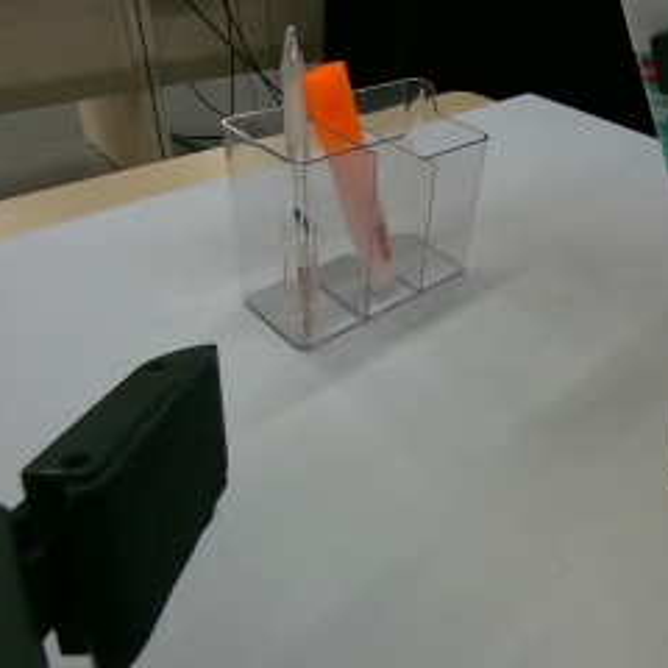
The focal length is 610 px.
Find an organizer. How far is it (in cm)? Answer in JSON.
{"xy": [430, 210], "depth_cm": 31.8}
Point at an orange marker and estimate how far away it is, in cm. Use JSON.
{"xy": [354, 168], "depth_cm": 26.3}
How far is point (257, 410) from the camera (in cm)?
27.5
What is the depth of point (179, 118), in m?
2.166
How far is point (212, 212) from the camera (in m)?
0.413
